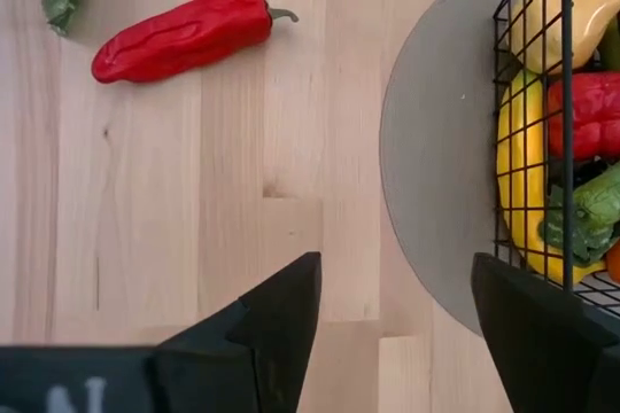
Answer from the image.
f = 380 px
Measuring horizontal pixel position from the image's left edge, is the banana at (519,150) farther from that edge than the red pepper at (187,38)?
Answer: yes
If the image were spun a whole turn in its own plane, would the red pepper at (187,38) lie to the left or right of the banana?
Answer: left
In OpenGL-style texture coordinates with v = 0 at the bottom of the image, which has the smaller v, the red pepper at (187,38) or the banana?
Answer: the banana
